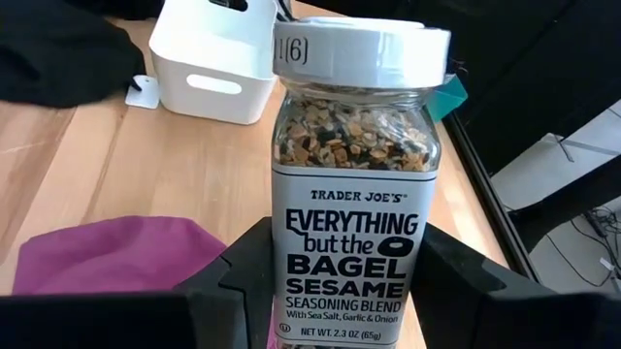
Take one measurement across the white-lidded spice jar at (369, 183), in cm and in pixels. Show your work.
True span: about 4.0 cm
Edges: (271, 182), (433, 185)
Apparent span = sqrt((433 - 271)^2 + (185 - 182)^2) = 162 px
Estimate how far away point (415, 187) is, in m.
0.076
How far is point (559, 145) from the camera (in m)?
2.564
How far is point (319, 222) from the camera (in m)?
0.080
